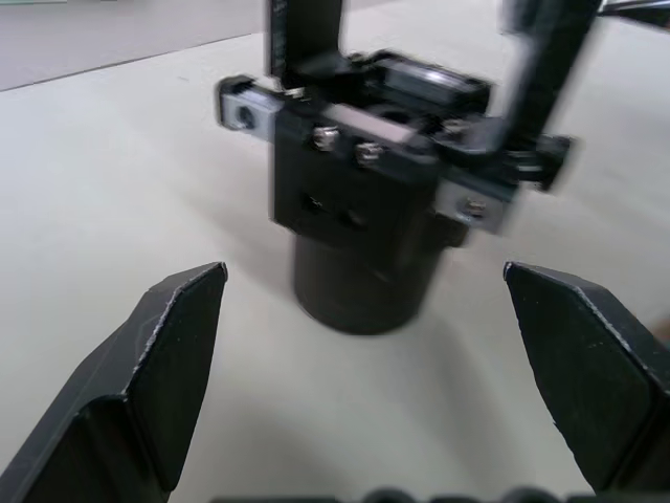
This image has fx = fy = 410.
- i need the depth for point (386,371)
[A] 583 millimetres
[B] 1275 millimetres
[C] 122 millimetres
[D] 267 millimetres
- [C] 122 millimetres
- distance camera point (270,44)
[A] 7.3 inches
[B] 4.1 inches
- [B] 4.1 inches
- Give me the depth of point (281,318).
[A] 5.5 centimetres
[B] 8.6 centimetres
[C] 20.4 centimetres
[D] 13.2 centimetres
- [D] 13.2 centimetres
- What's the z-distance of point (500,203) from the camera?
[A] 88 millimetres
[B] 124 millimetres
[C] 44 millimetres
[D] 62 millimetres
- [A] 88 millimetres
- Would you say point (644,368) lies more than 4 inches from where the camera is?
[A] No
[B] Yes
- [A] No
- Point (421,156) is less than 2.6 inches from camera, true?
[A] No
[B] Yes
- [A] No
